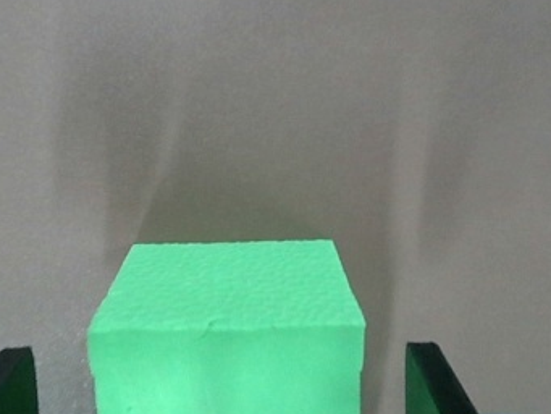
Centering the claw on the green block means moving it 0.2 cm to the right and 1.7 cm up.
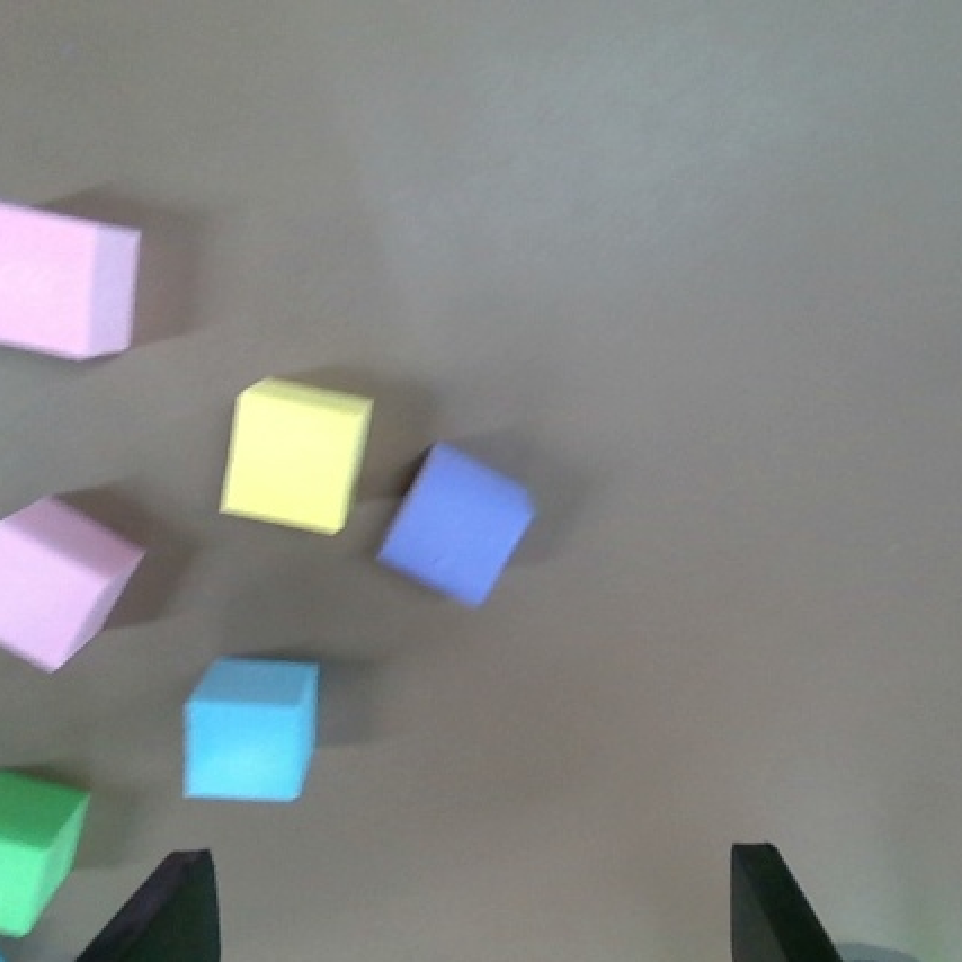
Centering the claw on the pink block seen at (43, 280) means moving it 21.7 cm to the left and 15.5 cm up.
